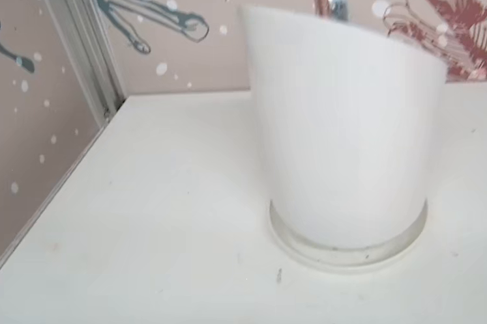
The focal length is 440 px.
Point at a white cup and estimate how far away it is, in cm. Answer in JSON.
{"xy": [347, 132], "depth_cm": 22.5}
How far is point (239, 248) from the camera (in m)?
0.34
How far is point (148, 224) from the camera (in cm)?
38.3
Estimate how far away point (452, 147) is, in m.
0.39
